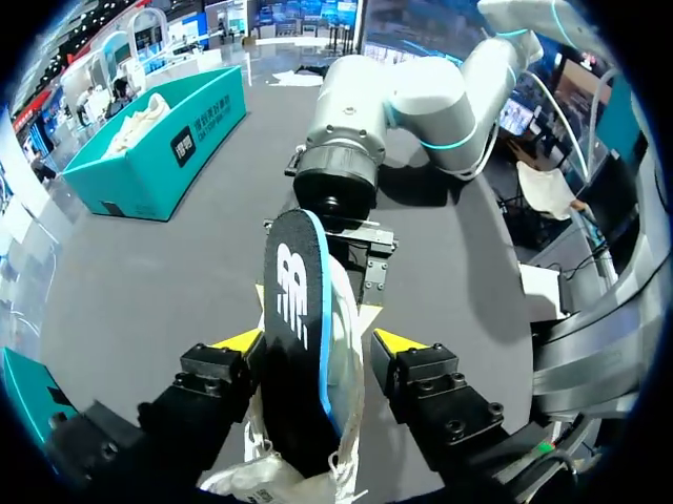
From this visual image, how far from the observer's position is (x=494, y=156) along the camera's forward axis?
198.9 cm

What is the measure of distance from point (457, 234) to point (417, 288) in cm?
13.1

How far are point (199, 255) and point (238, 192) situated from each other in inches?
4.76

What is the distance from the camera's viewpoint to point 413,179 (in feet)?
1.235

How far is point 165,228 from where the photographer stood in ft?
0.930

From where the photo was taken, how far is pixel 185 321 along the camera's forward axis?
220 millimetres

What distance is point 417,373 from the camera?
73 millimetres

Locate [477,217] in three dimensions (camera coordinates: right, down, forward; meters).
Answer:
(0.277, -0.062, 0.344)

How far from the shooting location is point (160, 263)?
254 mm

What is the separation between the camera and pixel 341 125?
20.6cm

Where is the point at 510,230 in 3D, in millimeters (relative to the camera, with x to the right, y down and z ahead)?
(1506, -172, 1388)

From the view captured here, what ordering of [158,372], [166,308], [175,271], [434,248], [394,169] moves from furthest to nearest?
[394,169] → [434,248] → [175,271] → [166,308] → [158,372]

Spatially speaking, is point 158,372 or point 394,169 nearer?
point 158,372

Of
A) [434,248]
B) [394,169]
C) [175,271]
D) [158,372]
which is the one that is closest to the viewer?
[158,372]

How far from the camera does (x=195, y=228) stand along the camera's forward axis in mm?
287

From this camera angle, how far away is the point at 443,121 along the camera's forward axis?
0.647 ft

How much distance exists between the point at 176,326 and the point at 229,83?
46.9cm

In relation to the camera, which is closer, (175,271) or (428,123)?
(428,123)

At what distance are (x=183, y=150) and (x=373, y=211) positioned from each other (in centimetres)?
32.8

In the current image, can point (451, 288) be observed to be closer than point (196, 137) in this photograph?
Yes

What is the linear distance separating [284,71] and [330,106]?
3.750 m

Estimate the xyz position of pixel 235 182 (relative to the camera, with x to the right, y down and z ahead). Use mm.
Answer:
(-158, -116, 339)

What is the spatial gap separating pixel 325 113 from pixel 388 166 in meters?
0.209
